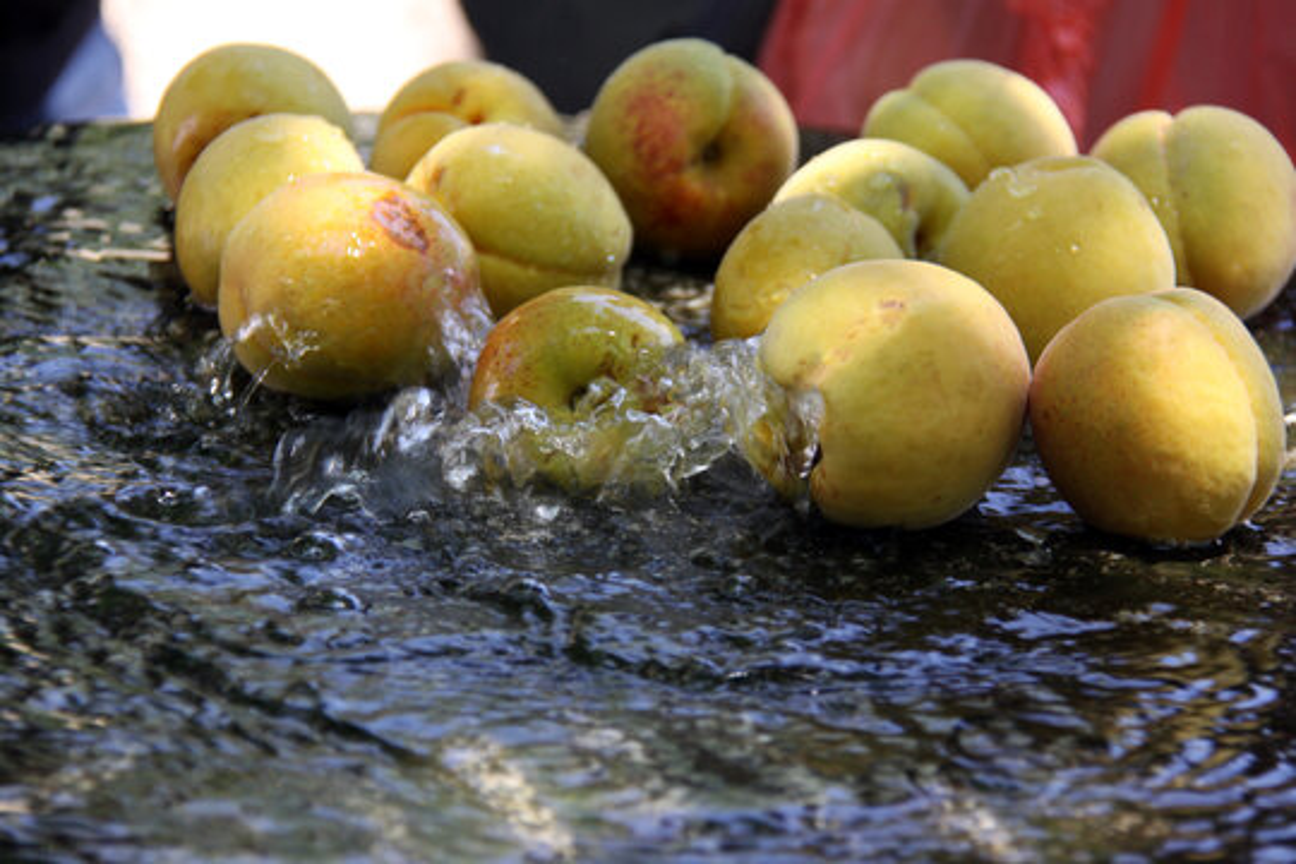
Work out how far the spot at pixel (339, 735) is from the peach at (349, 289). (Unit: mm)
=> Estimated: 178 mm.
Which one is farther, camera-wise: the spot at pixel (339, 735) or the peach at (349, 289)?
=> The more distant is the peach at (349, 289).
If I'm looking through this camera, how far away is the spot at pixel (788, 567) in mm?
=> It's 504 mm away.
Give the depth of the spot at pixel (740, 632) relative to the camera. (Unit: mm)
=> Somewhere near 469 mm.
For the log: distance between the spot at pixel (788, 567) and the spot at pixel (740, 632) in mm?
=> Somewhere around 38 mm.
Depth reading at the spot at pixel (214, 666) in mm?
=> The camera is 446 mm from the spot at pixel (214, 666).
